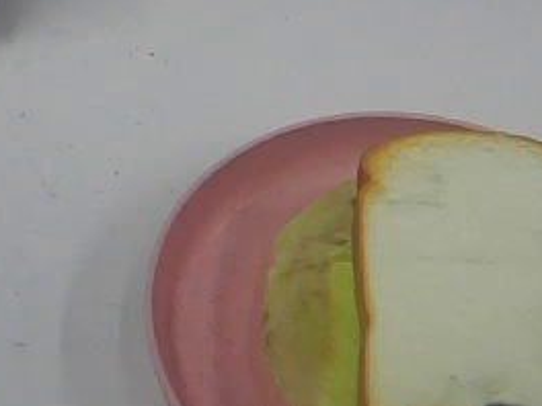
Input: camera to the sandwich seen at (499,298) distance pls
Use a full sentence.
Output: From the viewpoint of this photo, the sandwich seen at (499,298) is 0.379 m away.
Input: camera to pixel (382,50) distance pls
Use a full sentence.
Output: From the viewpoint of this photo, pixel (382,50) is 0.547 m away.
Input: camera to the pink plate seen at (212,298) distance pls
Use a full sentence.
Output: From the viewpoint of this photo, the pink plate seen at (212,298) is 0.424 m away.
Input: camera to pixel (253,247) distance pls
Use a full sentence.
Output: From the viewpoint of this photo, pixel (253,247) is 0.443 m away.
Input: camera to pixel (212,128) distance pls
Use a full sentence.
Output: From the viewpoint of this photo, pixel (212,128) is 0.497 m away.
Input: camera to pixel (514,160) distance pls
Use a full sentence.
Output: From the viewpoint of this photo, pixel (514,160) is 0.425 m away.
